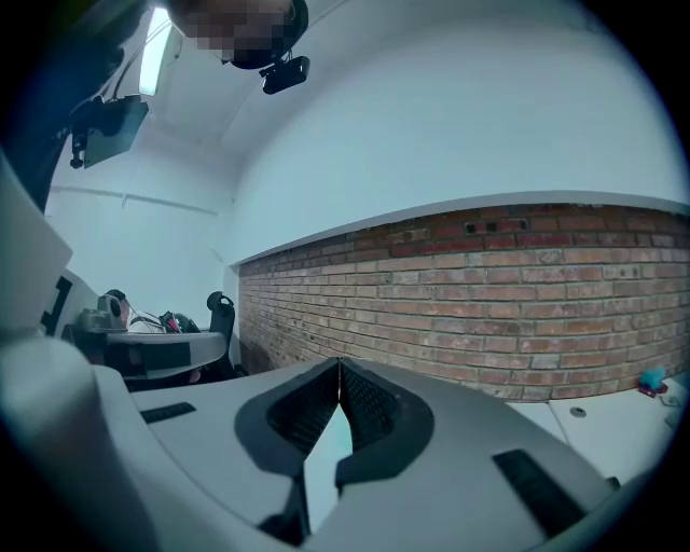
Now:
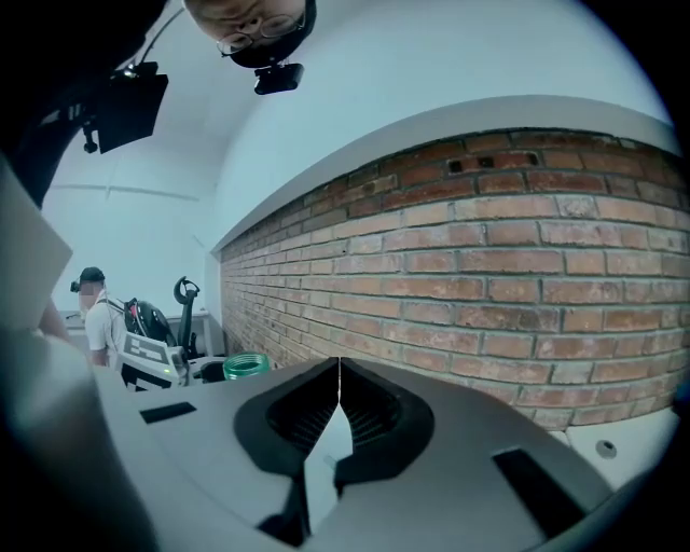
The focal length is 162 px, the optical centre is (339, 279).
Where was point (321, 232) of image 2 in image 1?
[366, 264]
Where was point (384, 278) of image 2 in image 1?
[420, 303]
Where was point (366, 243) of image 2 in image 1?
[405, 277]
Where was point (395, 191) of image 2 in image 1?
[427, 241]
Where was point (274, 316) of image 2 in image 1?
[314, 330]
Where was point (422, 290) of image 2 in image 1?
[446, 311]
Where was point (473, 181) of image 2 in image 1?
[482, 240]
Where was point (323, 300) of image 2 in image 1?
[369, 317]
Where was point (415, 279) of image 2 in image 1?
[442, 304]
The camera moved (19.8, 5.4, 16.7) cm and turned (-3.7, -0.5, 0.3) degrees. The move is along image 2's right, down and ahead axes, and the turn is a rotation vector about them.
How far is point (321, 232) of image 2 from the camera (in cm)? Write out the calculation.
Match in image 1: (366, 264)
Lens distortion: small
Without the rotation = (366, 264) rotated by (3.7, 0.5, -0.3) degrees = (368, 253)
Shift in x = 368 - 321 = 47 px
Pixels from centre = 368 - 339 = 29 px
Depth = (focal length × move right - pixels from centre × move ahead) / shift = (162 × 19.8 - 29 × 16.7) / 47 = (3207.6 - 484.3) / 47 = 2723.3 / 47 = 57.9 cm
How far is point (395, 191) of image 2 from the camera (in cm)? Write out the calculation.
Match in image 1: (427, 241)
Lens distortion: too large to triangulate
Estimated depth ≈ 39.9 cm
